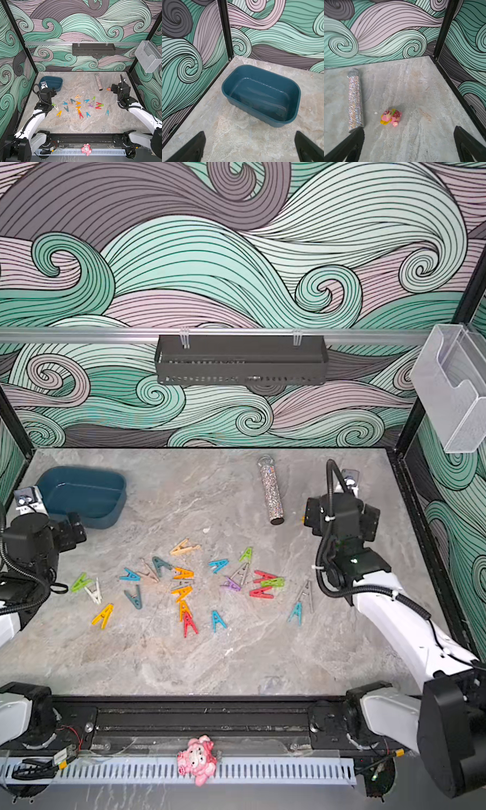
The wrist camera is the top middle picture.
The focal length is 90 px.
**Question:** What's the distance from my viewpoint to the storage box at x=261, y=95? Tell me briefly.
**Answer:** 360 millimetres or so.

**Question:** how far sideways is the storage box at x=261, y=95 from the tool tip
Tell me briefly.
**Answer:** I'd say 44 millimetres to the right.

